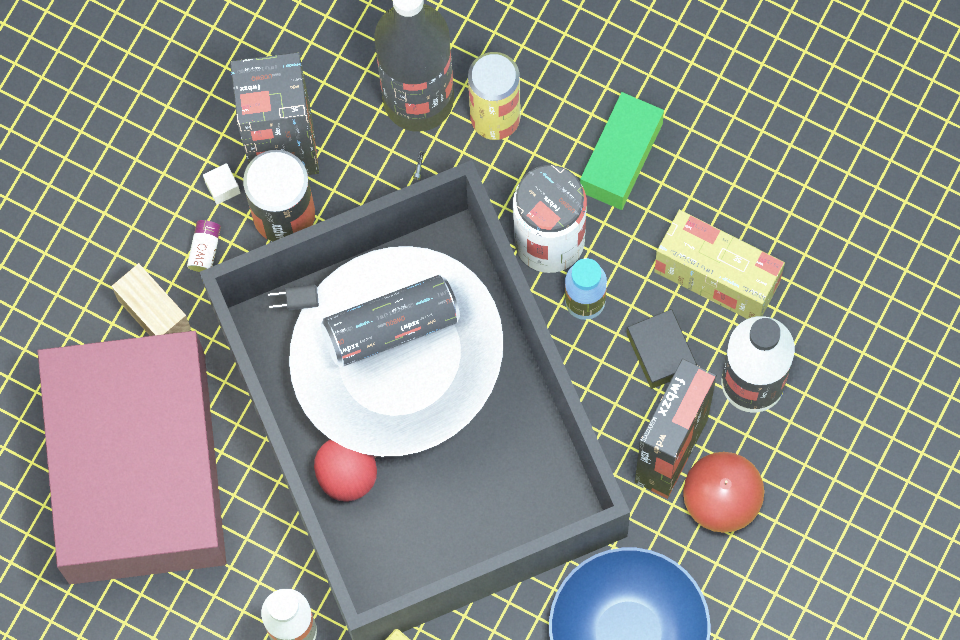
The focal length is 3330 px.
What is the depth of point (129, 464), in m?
3.35
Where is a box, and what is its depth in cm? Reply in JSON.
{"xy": [674, 428], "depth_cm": 325.1}
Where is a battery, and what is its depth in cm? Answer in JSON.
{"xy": [203, 245], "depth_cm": 347.9}
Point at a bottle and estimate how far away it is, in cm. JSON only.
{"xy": [757, 364], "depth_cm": 330.2}
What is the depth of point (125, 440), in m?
3.35
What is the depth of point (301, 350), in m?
3.42
